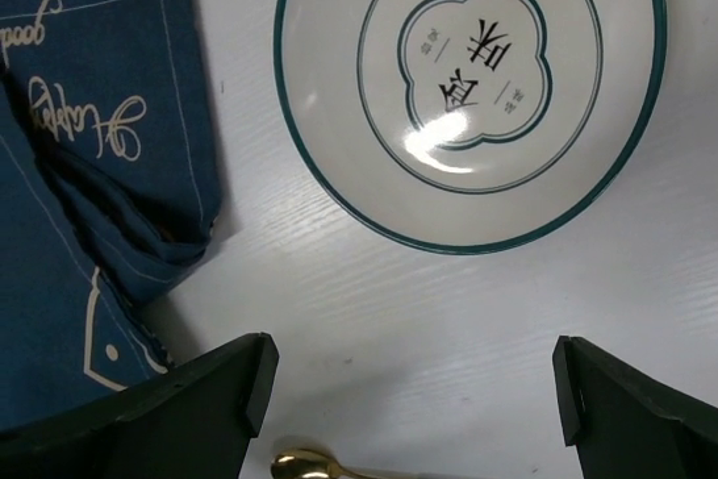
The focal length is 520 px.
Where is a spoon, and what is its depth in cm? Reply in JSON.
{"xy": [299, 469], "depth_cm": 35.4}
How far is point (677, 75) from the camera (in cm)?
22.7
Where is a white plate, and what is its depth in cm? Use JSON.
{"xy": [466, 105], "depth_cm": 25.1}
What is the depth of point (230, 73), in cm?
28.0
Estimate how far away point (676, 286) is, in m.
0.26
